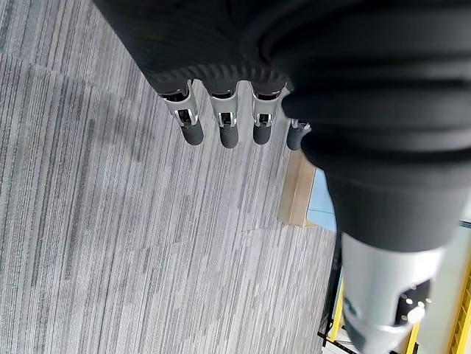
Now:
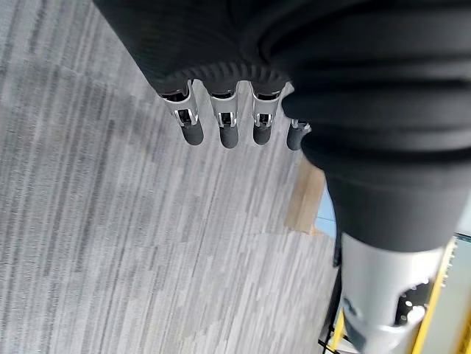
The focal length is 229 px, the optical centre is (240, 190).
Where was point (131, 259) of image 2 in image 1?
[122, 263]
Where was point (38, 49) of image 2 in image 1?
[8, 46]
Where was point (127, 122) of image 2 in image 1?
[109, 120]
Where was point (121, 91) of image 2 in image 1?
[100, 89]
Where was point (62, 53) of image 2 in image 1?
[35, 51]
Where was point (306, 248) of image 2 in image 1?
[300, 242]
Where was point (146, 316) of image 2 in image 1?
[142, 320]
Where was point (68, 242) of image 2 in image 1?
[54, 249]
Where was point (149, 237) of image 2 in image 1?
[139, 239]
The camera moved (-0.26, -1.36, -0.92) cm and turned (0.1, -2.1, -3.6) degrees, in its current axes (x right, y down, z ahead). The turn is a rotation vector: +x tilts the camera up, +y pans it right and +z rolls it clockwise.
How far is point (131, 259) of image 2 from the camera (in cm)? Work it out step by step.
Same point in image 1: (122, 263)
Lens distortion: small
With the camera's turn undone = (122, 263) rotated by (-0.1, 2.1, 3.6) degrees = (128, 255)
Disparity in y = 255 − 259 = -4 px, too small to triangulate
Depth by eye ≈ 65.0 cm
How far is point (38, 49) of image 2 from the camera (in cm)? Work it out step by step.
Same point in image 1: (8, 46)
Lens distortion: small
With the camera's turn undone = (8, 46) rotated by (-0.1, 2.1, 3.6) degrees = (34, 38)
Disparity in y = 38 − 49 = -11 px
Pixels from centre = 38 − 190 = -152 px
Depth = (focal length × move down − pixels from centre × move ahead) / disparity = (229 × (-1.36) − (-152) × (-0.92)) / (-11) = (-311.44 − 139.84) / (-11) = -451.28 / (-11) = 41.0 cm
